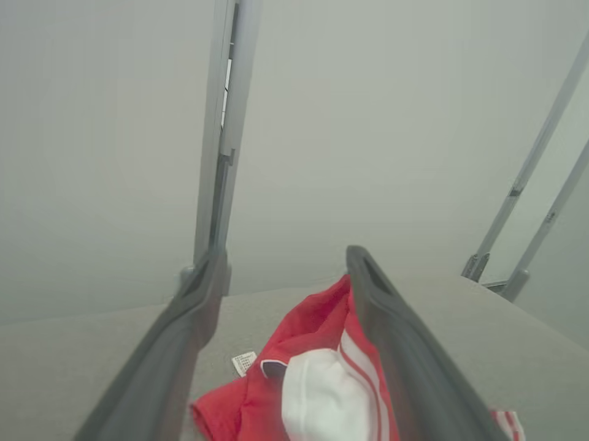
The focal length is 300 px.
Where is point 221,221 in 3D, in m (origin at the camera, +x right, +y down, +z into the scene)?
(-0.155, 0.003, 0.644)

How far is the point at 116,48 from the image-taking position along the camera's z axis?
444 millimetres

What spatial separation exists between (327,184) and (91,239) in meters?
0.492

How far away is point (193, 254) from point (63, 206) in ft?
0.807

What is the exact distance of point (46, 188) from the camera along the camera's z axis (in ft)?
1.553

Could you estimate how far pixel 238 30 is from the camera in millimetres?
512

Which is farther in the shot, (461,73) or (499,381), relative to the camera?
(461,73)

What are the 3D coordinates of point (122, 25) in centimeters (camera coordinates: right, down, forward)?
(-24.9, -28.4, 43.6)

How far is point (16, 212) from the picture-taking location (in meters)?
0.467

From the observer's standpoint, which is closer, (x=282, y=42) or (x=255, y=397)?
(x=255, y=397)

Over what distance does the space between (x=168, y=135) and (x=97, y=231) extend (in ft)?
0.712

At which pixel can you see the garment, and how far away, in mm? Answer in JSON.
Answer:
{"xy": [267, 392], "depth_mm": 209}

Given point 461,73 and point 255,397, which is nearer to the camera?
point 255,397

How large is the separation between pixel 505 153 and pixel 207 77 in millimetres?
904

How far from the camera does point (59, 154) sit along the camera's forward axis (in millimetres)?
463

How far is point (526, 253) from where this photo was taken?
3.326 feet

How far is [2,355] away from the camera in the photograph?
0.238m

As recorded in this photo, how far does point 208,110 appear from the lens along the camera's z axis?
54.0 centimetres
